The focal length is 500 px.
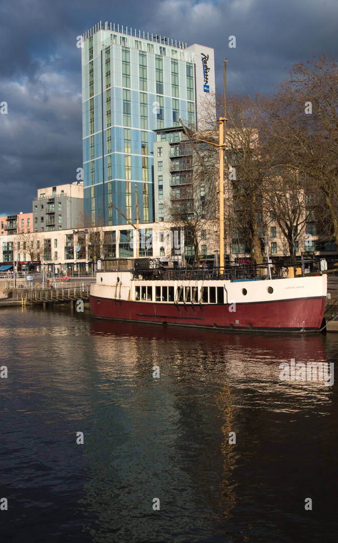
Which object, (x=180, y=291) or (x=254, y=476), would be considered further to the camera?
(x=180, y=291)

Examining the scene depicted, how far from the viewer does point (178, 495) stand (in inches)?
423

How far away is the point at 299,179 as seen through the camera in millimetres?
39473

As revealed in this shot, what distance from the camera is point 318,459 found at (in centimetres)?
1246

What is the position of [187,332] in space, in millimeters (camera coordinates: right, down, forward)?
(1347, 4479, 36645)

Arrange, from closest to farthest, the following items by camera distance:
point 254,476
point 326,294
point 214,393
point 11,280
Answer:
point 254,476, point 214,393, point 326,294, point 11,280

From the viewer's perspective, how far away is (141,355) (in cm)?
2775

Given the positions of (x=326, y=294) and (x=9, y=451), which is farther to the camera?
(x=326, y=294)

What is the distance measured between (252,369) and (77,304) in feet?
133

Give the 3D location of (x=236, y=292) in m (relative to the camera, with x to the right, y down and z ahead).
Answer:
(4.68, 1.48, 34.99)

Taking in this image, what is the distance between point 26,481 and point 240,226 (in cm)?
3781

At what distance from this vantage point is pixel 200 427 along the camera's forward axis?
15098 millimetres

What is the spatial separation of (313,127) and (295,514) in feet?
106

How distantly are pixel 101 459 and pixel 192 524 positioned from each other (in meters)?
3.74

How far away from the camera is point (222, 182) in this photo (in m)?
38.2

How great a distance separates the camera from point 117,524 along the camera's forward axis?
9598mm

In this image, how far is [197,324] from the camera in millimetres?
38002

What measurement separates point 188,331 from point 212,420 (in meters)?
21.4

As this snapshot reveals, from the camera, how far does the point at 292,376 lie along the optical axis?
21531 mm

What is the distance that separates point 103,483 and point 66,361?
15.1 m

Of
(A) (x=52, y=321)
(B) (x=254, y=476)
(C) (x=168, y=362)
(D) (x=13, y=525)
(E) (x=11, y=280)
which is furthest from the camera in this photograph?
(E) (x=11, y=280)

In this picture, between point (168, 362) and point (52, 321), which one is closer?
point (168, 362)

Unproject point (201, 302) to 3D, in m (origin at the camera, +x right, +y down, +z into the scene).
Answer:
(2.41, 2.32, 37.61)
